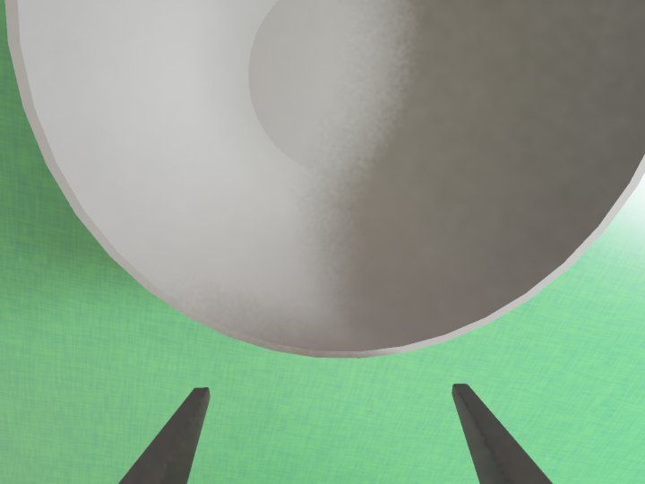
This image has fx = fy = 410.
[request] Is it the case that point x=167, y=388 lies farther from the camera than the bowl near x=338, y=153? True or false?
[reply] true
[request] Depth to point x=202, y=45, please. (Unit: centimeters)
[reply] Roughly 15.2cm.
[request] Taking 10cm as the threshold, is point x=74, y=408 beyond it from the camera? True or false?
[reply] true
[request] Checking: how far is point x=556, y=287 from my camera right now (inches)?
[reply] Roughly 8.2in from the viewpoint.
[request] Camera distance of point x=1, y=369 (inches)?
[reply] Maybe 8.6in.
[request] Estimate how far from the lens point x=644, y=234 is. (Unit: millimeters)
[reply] About 199mm from the camera.
